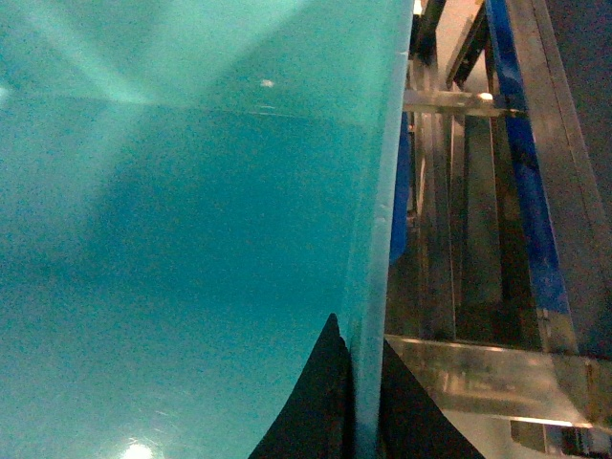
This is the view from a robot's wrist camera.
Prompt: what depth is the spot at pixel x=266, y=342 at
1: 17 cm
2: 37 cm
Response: 1: 17 cm

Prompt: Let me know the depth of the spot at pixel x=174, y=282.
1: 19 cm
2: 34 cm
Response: 1: 19 cm

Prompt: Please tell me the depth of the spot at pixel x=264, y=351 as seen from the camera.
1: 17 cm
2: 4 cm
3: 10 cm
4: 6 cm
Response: 1: 17 cm

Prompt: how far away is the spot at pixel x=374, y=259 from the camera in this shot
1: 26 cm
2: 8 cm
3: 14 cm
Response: 2: 8 cm

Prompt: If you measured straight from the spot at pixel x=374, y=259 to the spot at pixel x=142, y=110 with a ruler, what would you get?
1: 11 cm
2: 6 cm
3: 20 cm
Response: 3: 20 cm

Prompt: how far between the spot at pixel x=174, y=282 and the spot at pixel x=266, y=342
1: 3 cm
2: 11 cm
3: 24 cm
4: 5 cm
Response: 4: 5 cm

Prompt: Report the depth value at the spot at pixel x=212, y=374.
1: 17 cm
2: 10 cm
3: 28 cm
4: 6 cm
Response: 1: 17 cm

